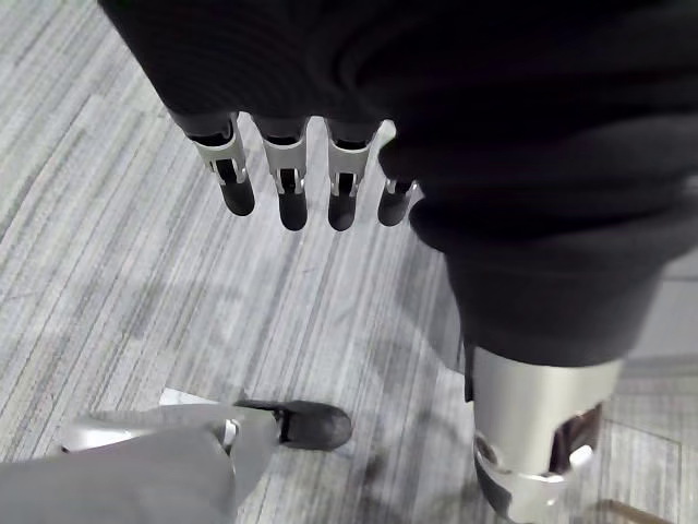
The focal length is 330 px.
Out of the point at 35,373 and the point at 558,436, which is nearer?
the point at 558,436

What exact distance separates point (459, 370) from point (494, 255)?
1.668ft

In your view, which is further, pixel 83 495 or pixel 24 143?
pixel 24 143

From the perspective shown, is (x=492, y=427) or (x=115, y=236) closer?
(x=492, y=427)

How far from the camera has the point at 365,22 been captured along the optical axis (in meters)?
0.056

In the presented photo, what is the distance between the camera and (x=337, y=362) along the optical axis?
0.529m

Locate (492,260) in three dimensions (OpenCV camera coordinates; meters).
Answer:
(0.039, -0.003, 0.096)

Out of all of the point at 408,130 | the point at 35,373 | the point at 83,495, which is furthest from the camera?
the point at 35,373

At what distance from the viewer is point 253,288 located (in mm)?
539

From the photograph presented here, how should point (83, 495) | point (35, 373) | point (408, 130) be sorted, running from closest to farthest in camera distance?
point (408, 130)
point (83, 495)
point (35, 373)

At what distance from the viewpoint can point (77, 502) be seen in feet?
0.399

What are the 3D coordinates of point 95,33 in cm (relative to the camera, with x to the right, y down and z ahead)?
(-49.6, -45.1, 61.8)

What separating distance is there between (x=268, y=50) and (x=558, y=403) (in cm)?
14.2

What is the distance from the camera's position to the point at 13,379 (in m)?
0.447

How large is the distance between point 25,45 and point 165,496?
847 millimetres

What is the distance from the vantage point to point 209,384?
0.494 meters

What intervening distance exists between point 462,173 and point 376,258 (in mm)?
510

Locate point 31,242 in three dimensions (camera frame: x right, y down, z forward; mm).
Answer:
(-497, -45, 500)

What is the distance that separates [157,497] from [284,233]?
17.98 inches

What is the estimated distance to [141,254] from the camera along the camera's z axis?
0.525m

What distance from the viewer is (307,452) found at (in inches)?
19.37

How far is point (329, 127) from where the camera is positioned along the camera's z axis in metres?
0.102

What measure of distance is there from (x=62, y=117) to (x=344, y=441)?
71.2 cm
